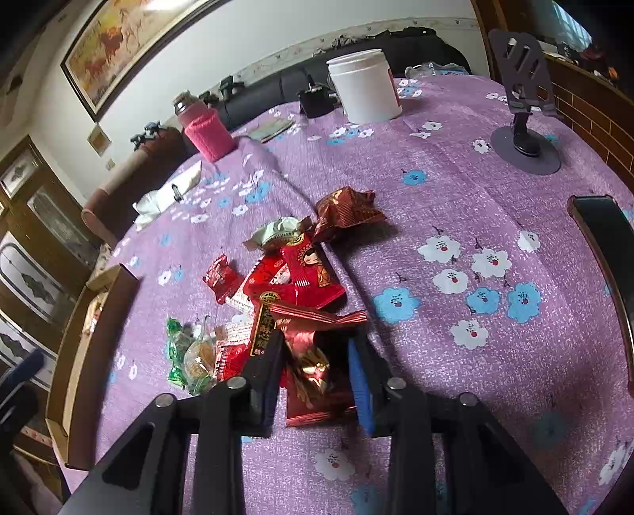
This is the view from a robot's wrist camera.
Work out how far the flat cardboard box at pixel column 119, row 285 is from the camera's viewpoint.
10 inches.

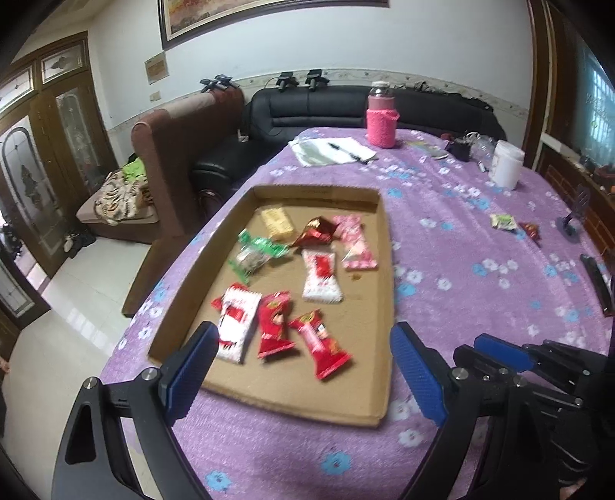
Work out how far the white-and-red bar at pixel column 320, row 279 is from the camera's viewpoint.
10 inches.

